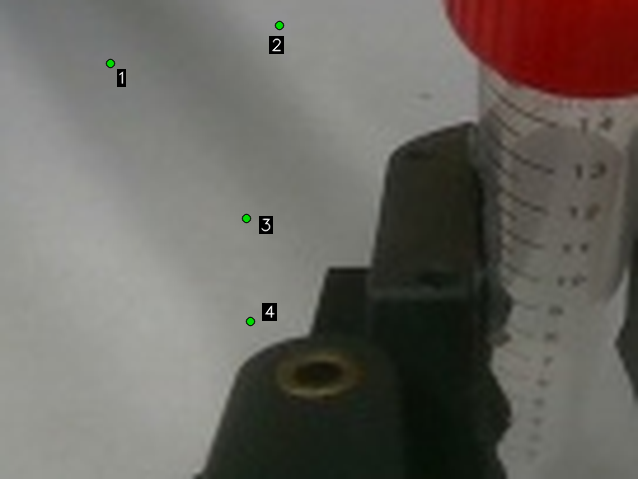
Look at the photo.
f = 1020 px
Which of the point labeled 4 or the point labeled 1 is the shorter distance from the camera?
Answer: point labeled 4
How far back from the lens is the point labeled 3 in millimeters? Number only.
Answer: 223
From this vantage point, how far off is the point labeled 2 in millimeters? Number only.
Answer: 249
